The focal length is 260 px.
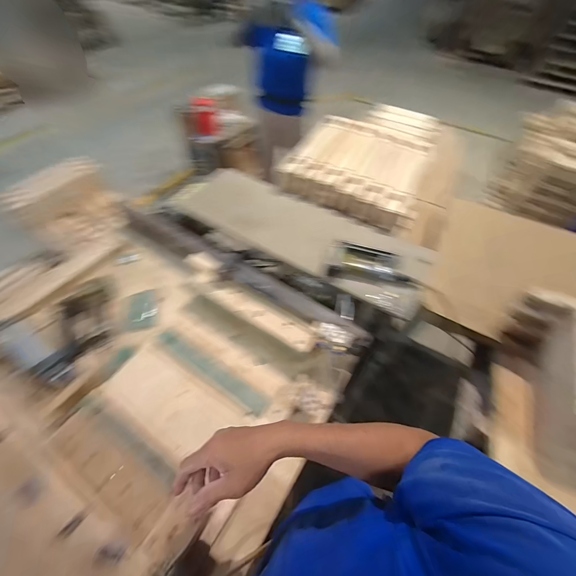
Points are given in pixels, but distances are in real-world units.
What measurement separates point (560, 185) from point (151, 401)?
2.454m

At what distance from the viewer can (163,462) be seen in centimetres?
54.8

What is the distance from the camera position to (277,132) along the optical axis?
165.1cm

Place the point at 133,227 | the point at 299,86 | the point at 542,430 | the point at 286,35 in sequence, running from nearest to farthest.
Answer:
the point at 542,430 < the point at 133,227 < the point at 286,35 < the point at 299,86

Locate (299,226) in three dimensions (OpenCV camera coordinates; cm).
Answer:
(3.8, -20.6, 87.4)

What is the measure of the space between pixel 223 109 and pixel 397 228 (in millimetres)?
1608

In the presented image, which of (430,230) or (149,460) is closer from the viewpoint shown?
(149,460)

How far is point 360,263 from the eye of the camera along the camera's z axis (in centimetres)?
72.4

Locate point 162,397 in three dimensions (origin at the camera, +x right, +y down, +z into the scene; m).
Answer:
(-0.308, 0.267, 0.637)

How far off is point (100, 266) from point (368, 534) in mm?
965

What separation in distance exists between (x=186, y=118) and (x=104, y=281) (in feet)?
5.188

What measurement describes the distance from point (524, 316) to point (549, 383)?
0.576 feet

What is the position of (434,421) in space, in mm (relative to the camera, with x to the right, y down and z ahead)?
(692, 633, 1228)

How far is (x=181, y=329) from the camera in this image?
754mm

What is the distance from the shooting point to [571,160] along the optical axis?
61.38 inches

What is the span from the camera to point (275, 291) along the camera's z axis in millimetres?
746

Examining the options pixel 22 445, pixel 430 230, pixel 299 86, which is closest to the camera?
pixel 22 445

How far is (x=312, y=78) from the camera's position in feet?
4.606

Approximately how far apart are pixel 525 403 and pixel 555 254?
75.6 cm

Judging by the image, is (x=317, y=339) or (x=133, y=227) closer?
(x=317, y=339)

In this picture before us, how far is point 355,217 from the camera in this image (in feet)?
2.912

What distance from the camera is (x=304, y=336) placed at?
67.5 cm

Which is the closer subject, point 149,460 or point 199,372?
point 149,460
